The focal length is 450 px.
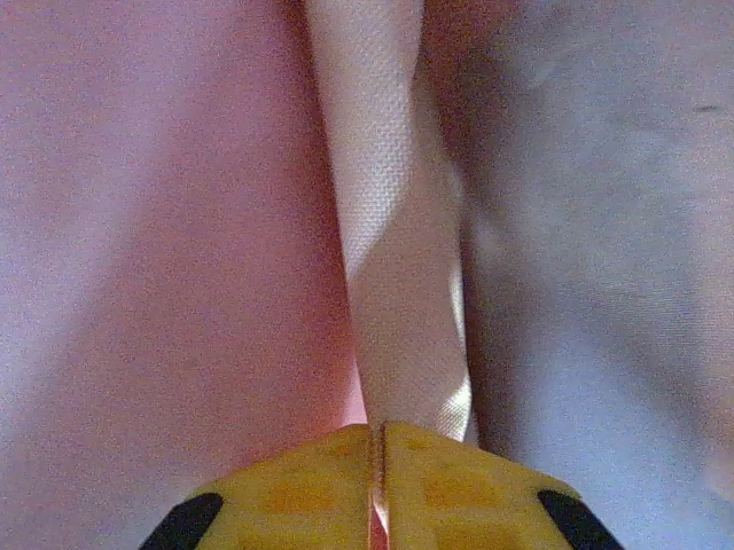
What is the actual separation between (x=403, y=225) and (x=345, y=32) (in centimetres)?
3.6

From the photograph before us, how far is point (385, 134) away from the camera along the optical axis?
8.5 centimetres

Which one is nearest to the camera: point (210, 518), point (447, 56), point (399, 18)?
point (210, 518)

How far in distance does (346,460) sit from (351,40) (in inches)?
2.86

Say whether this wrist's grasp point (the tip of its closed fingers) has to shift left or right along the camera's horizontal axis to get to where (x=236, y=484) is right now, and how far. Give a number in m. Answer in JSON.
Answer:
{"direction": "left", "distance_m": 0.021}

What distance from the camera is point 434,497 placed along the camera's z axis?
69 mm

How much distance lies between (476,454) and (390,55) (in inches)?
2.79

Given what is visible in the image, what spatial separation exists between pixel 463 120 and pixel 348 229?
0.041 metres

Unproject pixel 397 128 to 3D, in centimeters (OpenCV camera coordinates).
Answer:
(0.6, -2.8, 8.5)

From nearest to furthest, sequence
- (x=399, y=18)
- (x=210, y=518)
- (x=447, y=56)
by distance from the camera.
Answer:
(x=210, y=518) < (x=399, y=18) < (x=447, y=56)

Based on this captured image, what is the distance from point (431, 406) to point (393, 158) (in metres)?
0.053

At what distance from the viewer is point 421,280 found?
0.308 ft

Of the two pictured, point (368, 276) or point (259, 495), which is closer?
point (259, 495)

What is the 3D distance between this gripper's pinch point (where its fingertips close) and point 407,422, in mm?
8

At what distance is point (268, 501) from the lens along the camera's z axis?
0.213 feet

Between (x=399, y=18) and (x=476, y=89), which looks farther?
(x=476, y=89)

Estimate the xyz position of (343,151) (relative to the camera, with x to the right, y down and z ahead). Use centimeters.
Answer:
(-0.4, -2.5, 8.7)

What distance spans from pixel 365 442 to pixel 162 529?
0.112 feet

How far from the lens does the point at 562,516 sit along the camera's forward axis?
0.057 m

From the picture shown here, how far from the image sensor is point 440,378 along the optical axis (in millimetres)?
99

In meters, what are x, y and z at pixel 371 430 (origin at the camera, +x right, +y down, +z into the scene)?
(0.001, 0.029, 0.086)

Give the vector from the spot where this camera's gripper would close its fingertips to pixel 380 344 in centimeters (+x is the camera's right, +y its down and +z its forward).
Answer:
(0.1, -2.1, 0.0)

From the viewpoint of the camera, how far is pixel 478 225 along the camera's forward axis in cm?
11.2

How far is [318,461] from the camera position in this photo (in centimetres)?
7.4

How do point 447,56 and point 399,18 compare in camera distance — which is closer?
point 399,18

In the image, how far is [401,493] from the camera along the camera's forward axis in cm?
6.3
